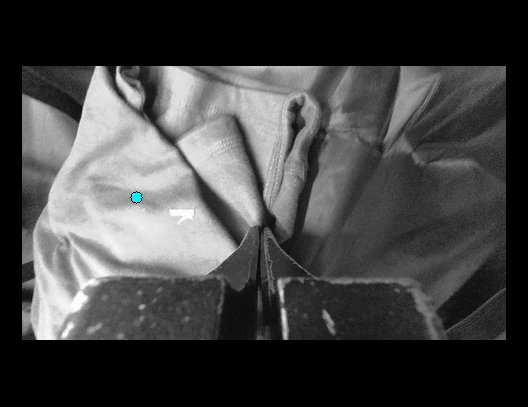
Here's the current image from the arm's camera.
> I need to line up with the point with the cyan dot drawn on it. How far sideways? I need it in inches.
Probably 3.3 in to the left.
